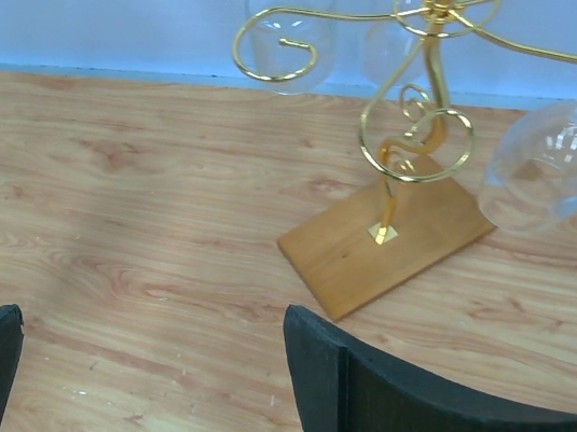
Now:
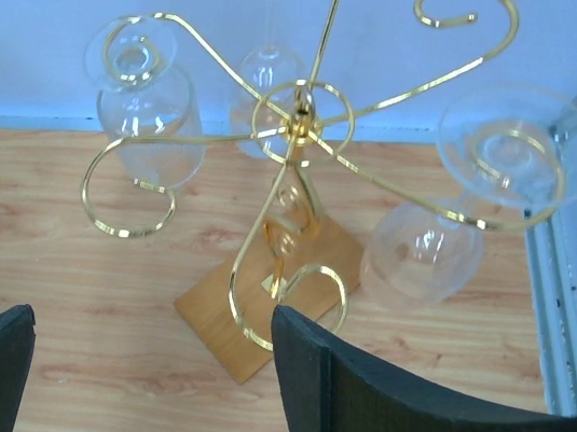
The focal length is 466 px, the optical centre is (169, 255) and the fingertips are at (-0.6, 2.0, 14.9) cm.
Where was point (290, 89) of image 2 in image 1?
out of view
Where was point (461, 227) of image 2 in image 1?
out of view
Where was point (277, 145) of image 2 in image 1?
[417, 24]
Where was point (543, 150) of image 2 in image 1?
out of view
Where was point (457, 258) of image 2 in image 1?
out of view
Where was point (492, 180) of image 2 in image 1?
out of view
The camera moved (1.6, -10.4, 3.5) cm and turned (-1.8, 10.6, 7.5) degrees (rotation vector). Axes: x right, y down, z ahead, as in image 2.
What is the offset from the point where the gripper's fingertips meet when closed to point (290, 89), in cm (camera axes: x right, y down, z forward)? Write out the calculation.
In image 1: out of view, so can't triangulate
Estimated depth ~ 27.3 cm
Right of the camera = (x - centre x) * depth / focal length = (290 - 169) * 27.3 / 466 = 7.1 cm
Down from the camera = (y - centre y) * depth / focal length = (89 - 255) * 27.3 / 466 = -9.7 cm
Offset = (right, down, depth) - fingertips = (7.1, -9.7, 27.3) - (-0.6, 2.0, 14.9) = (7.7, -11.7, 12.4) cm
Is that point where the fingertips would close? no
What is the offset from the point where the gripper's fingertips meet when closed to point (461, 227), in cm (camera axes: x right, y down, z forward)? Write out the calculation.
In image 1: out of view, so can't triangulate
Estimated depth ~ 28.4 cm
Right of the camera ~ 18.0 cm
Down from the camera ~ -1.7 cm
Offset = (right, down, depth) - fingertips = (18.0, -1.7, 28.4) - (-0.6, 2.0, 14.9) = (18.6, -3.7, 13.5) cm
Is that point where the fingertips would close? no
